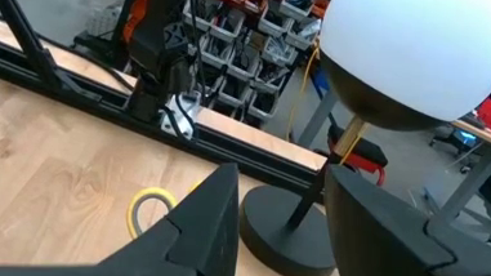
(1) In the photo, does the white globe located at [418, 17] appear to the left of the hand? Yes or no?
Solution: No.
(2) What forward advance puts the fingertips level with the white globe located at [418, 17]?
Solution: 12.2 inches.
